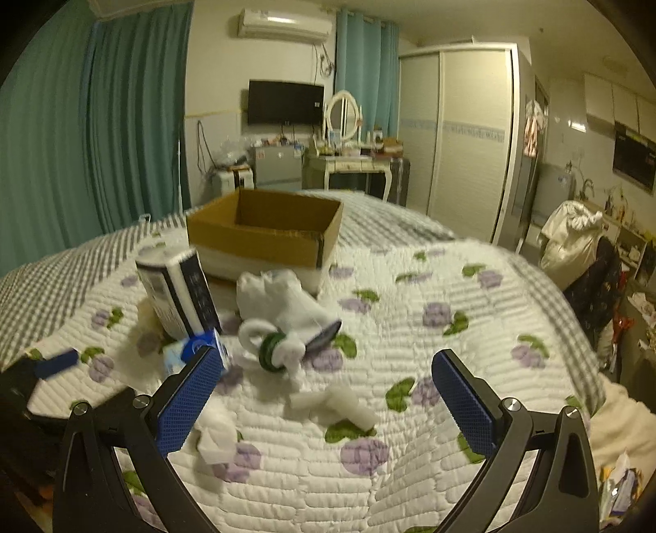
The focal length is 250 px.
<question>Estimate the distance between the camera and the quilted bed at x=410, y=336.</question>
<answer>Its depth is about 29.4 cm.</answer>
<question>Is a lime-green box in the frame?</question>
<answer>No</answer>
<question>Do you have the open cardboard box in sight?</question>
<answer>Yes</answer>
